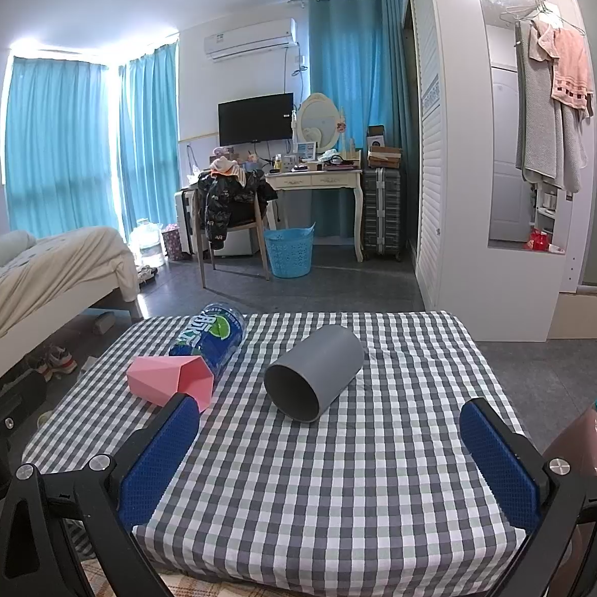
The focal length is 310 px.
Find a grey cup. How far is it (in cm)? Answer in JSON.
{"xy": [315, 378], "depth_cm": 28.7}
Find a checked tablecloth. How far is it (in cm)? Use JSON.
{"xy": [331, 474], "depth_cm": 24.8}
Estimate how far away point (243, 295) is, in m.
1.901
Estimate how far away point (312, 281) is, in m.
2.062
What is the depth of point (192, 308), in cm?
176.1
